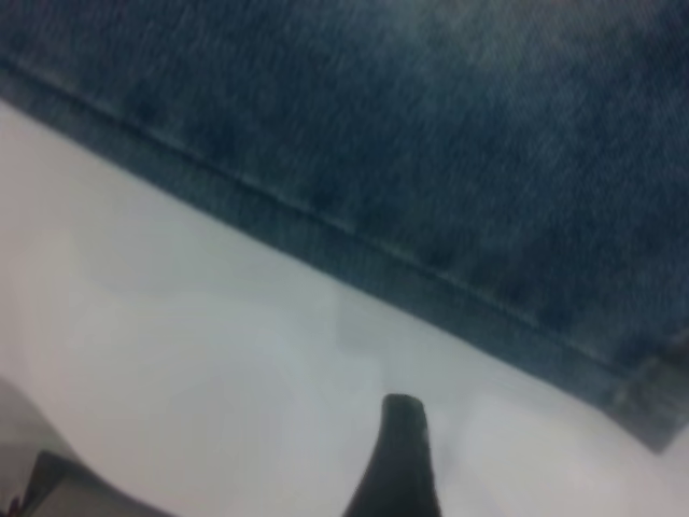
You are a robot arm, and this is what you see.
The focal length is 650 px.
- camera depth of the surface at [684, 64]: 163 millimetres
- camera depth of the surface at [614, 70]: 165 millimetres
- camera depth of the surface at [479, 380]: 202 millimetres
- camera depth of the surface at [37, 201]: 198 millimetres
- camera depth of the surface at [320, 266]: 192 millimetres
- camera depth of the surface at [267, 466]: 223 millimetres
